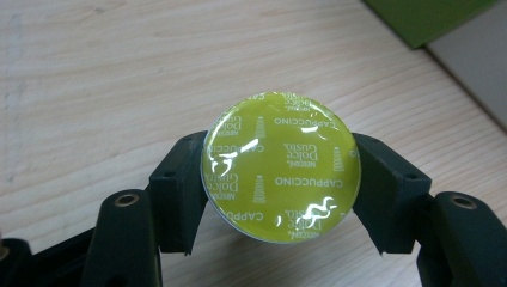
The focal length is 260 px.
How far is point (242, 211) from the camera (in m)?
0.072
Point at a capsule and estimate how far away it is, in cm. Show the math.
Position in the image: (281, 165)
Edges: (202, 167), (360, 167)
Span in the image = 360 - 202 = 158 px
Actual span ≈ 4.8 cm
Distance = focal length × actual span / span in the image = 260 × 4.8 / 158 = 7.9 cm
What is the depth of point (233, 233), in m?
0.134
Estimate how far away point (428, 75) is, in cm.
19.8
